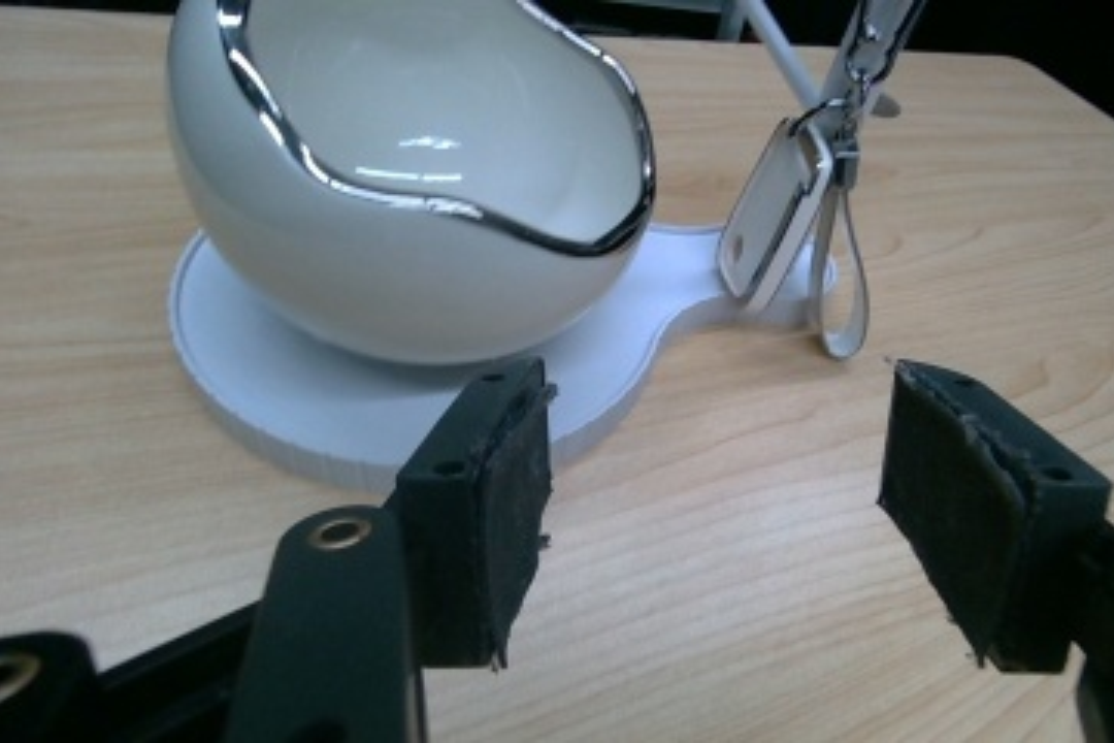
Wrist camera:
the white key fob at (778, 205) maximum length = 6.7 cm
